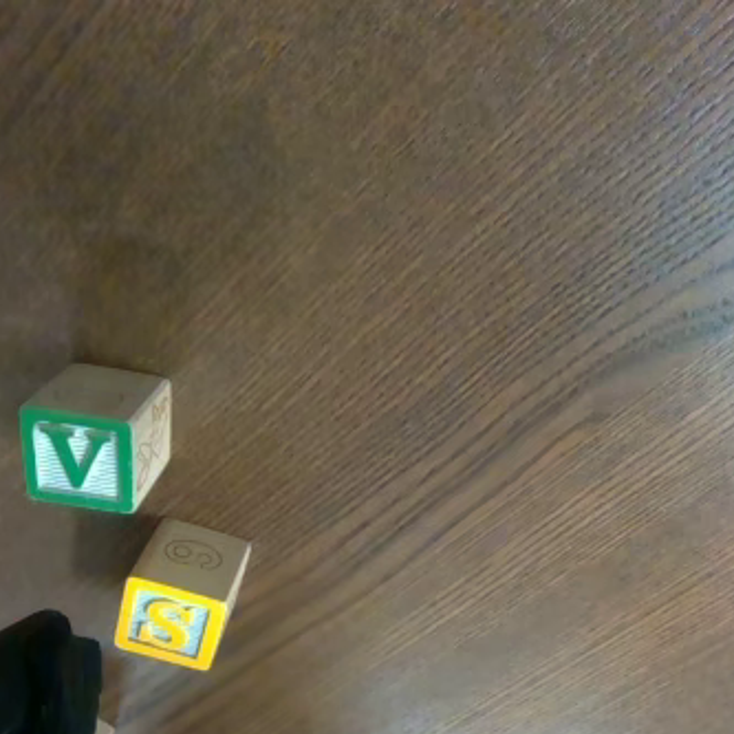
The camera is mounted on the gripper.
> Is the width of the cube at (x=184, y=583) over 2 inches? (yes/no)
no
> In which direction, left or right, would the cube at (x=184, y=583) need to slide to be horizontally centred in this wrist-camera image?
right
